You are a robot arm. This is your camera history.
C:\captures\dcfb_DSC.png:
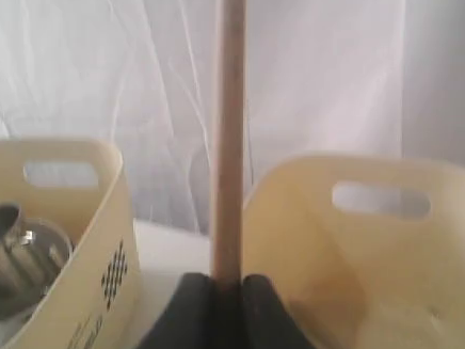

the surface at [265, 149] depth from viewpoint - 55.4 centimetres
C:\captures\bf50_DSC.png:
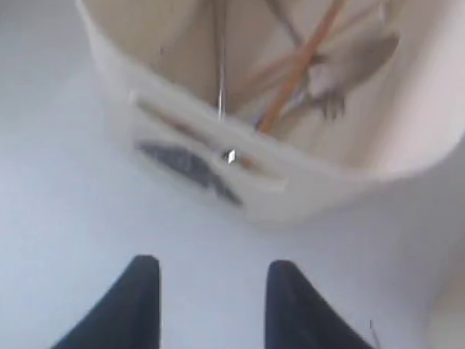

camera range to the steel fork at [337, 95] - 37.6 centimetres
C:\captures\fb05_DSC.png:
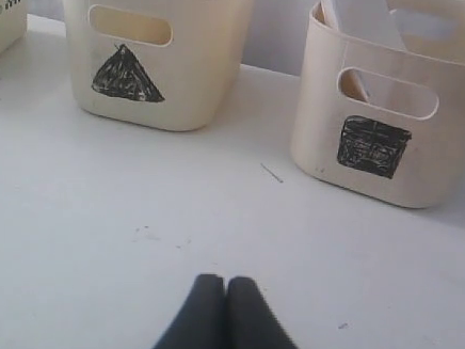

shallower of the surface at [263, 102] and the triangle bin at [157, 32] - the triangle bin at [157, 32]
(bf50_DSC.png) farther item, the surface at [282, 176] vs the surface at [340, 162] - the surface at [340, 162]
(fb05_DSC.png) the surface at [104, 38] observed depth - 49.4 centimetres
